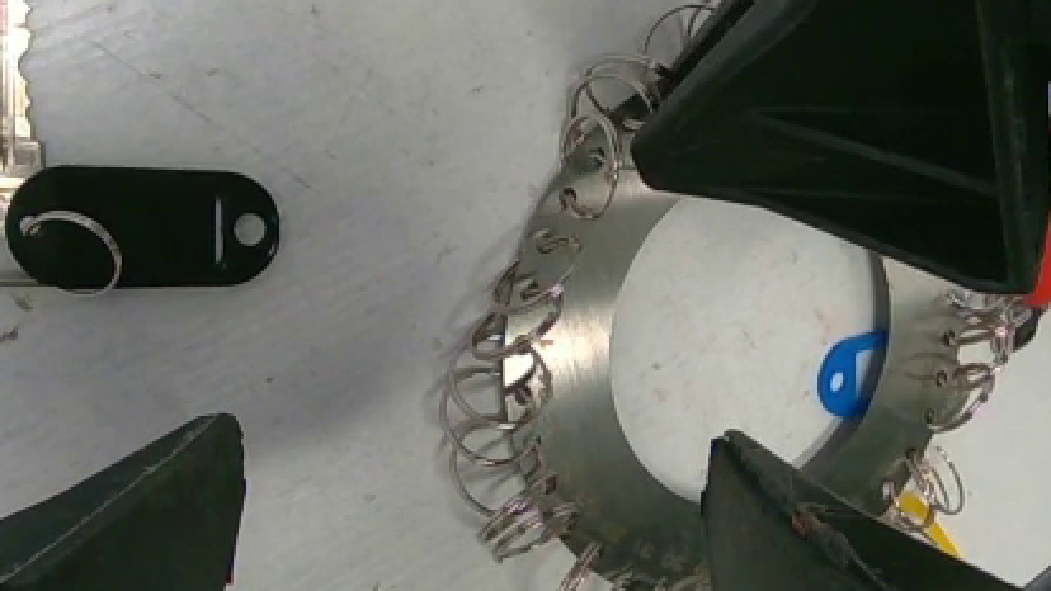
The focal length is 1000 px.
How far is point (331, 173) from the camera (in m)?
0.200
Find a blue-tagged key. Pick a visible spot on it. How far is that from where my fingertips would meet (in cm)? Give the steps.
Where the fingertips would meet: pixel (469, 446), depth ≈ 14.9 cm
Blue-tagged key: pixel (844, 394), depth ≈ 27.2 cm
Forward = object depth - fingertip depth = 27.2 - 14.9 = 12.3 cm
Right of the fingertips ≈ 9.8 cm
Down from the fingertips ≈ 0.0 cm
Distance = √(forward² + right² + down²) = √(12.3² + 9.8² + 0.0²) = 15.7 cm
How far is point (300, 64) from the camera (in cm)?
19.3
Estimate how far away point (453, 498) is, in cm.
22.5
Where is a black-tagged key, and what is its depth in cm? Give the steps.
Location: (87, 229)
Edge pixels: (6, 228), (277, 228)
Size in pixels = 277 - 6 = 271 px
True size ≈ 4.8 cm
Depth = focal length · true size / size in pixels = 1000 · 4.8 / 271 = 17.7 cm
